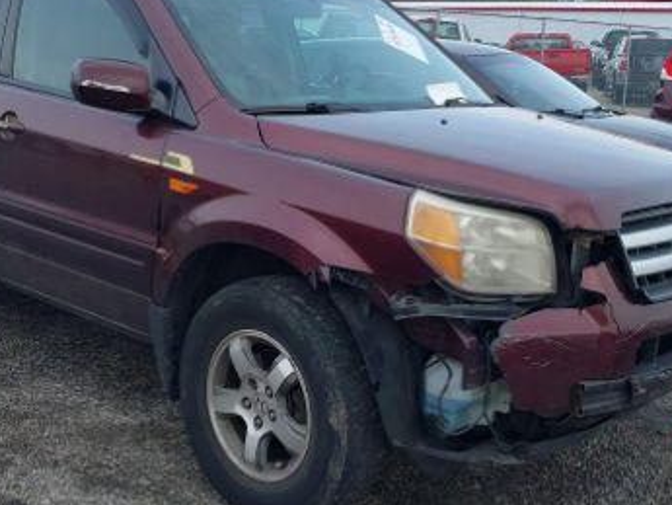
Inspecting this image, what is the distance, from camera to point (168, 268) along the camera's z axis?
3.40m

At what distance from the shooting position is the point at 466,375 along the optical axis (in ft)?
9.25

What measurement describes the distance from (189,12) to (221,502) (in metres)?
1.74

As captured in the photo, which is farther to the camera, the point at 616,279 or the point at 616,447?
the point at 616,447

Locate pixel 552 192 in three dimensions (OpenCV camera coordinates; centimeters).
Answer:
(62, -17, 288)

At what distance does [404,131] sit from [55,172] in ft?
4.57

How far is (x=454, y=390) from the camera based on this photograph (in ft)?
9.34

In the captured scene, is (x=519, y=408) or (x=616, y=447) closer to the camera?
(x=519, y=408)

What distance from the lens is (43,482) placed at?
3460mm

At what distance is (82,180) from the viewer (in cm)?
368

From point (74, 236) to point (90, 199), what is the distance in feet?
0.59

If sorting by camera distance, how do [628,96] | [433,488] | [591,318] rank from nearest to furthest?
[591,318], [433,488], [628,96]

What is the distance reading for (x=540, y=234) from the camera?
286cm

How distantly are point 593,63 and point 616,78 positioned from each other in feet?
16.8

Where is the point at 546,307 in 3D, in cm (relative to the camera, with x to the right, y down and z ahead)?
(59, 15, 284)

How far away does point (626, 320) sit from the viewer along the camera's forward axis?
2880mm

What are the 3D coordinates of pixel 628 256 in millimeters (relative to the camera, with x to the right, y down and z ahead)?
(851, 9, 2962)

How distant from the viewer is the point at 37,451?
12.1 feet

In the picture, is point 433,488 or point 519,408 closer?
point 519,408

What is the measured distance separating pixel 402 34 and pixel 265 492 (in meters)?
2.17

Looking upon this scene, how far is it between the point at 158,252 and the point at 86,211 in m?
0.43

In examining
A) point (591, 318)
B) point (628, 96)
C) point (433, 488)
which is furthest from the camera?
point (628, 96)

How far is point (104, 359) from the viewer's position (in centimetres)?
466
